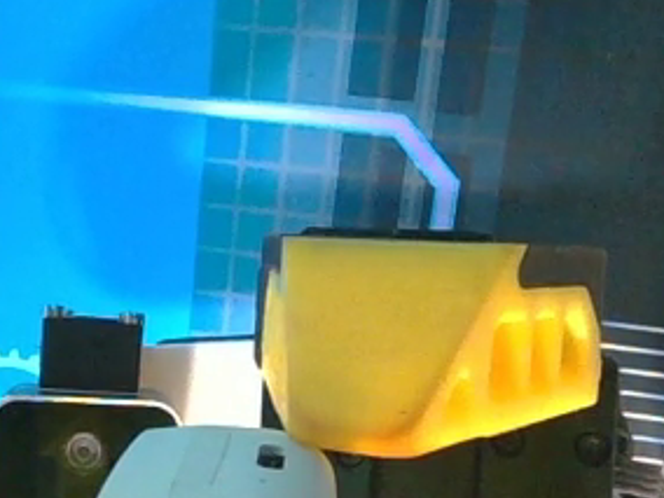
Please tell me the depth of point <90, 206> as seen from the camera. That's 76.6 centimetres.
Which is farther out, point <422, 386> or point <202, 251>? Point <202, 251> is further.
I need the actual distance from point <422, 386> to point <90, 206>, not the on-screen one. roughly 68.9 centimetres
